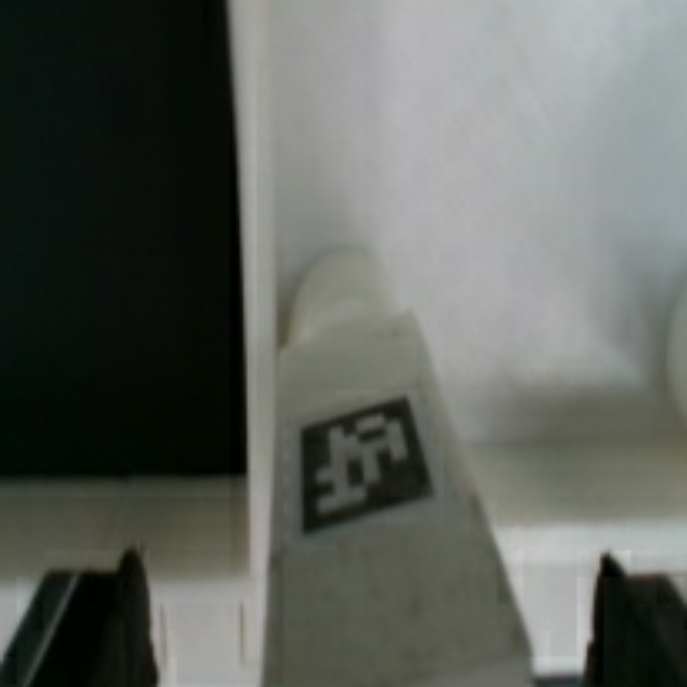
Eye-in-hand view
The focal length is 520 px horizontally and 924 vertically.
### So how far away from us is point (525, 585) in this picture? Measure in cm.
14.5 cm

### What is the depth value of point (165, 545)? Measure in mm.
146 mm

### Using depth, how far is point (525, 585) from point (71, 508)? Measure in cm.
12.9 cm

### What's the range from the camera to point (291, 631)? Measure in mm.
71 mm

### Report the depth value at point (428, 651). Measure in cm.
6.8 cm

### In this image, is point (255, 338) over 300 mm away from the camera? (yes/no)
no

